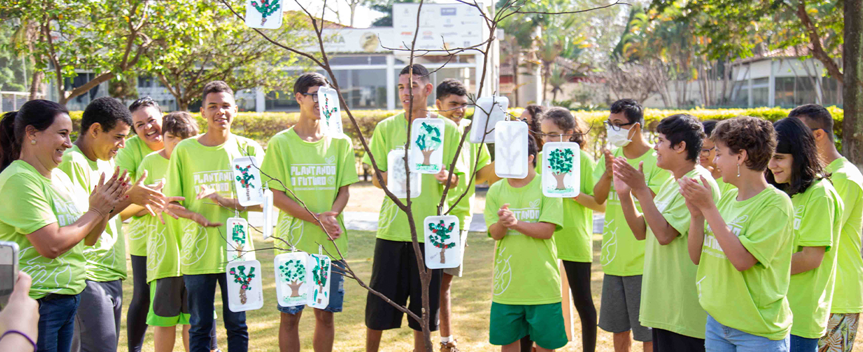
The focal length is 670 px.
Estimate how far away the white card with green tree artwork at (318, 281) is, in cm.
279.9
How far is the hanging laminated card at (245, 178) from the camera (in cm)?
319.5
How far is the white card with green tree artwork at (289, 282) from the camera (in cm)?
292.2
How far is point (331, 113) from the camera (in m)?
3.00
